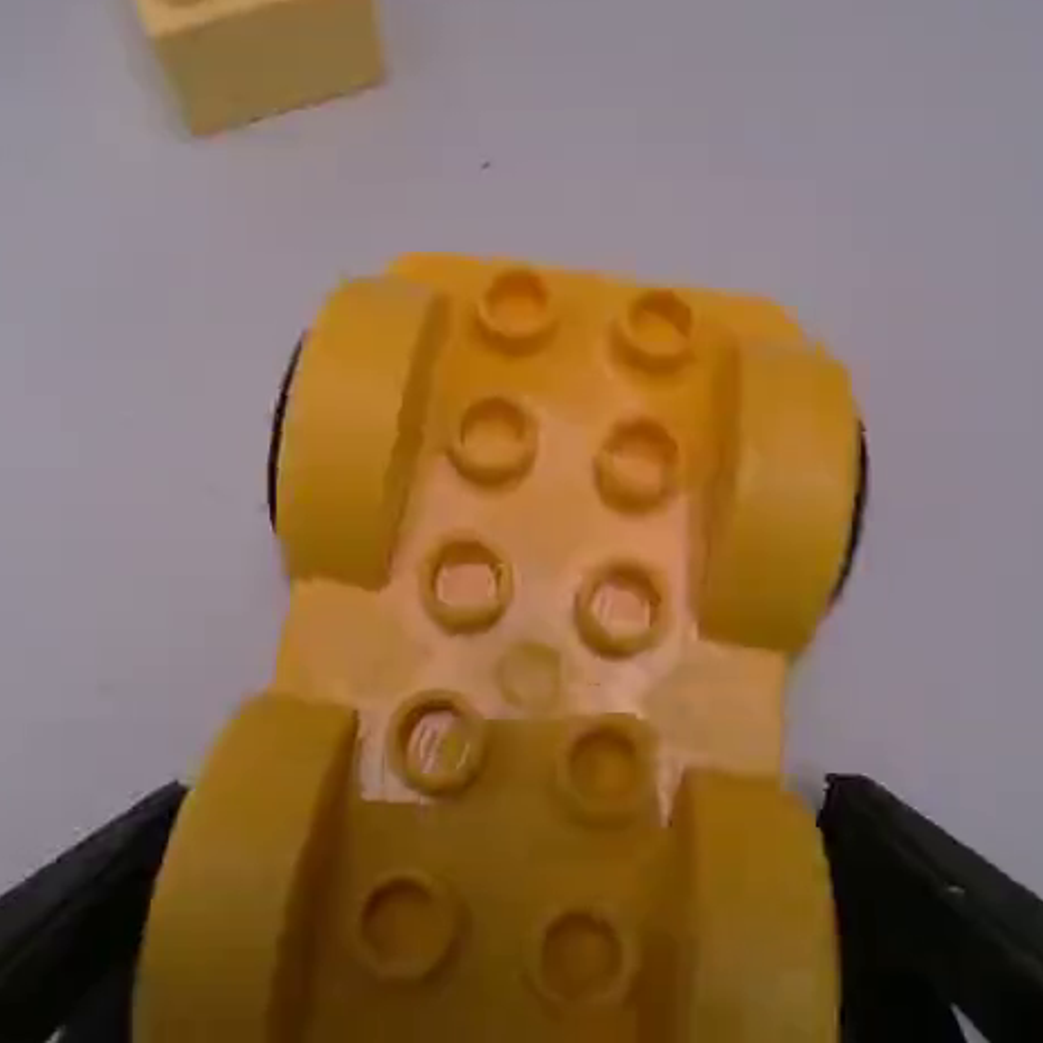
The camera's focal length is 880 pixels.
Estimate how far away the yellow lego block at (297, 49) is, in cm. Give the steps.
True span ≈ 3.2 cm
Edge pixels: (156, 49), (378, 49)
Span in pixels = 378 - 156 = 222 px
Distance = focal length × true span / span in pixels = 880 × 3.2 / 222 = 12.7 cm
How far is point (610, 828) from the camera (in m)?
0.080
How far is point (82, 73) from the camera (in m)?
0.139
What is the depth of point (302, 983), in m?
0.073
